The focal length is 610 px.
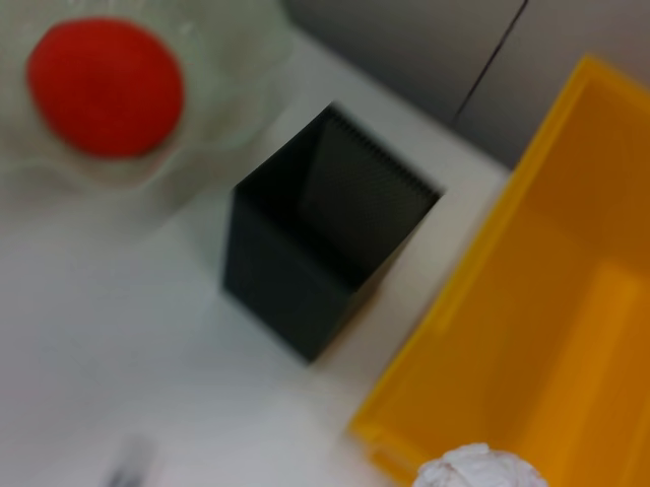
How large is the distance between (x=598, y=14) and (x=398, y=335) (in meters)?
0.23

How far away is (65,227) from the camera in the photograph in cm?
36.3

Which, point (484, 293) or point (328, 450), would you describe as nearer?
point (328, 450)

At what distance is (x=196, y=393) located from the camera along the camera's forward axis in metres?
0.33

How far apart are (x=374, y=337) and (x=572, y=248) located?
15.7 centimetres

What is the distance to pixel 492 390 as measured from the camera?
0.36 meters

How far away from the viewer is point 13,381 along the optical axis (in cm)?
32.1

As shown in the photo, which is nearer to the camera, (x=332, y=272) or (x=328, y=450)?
(x=328, y=450)

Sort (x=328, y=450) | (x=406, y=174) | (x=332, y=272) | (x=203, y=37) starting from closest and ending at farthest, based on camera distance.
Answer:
(x=406, y=174) < (x=328, y=450) < (x=332, y=272) < (x=203, y=37)

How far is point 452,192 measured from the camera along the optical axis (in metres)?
0.43

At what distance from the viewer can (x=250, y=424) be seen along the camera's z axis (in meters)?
0.33

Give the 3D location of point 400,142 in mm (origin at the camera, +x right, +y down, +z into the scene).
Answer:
(49, -73, 438)

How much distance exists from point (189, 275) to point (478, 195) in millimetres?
205

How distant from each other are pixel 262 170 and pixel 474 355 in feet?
0.60

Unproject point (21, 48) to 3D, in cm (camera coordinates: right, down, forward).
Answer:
(-20.2, -12.8, 40.4)

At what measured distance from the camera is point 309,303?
0.30 meters

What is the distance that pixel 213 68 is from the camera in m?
0.42
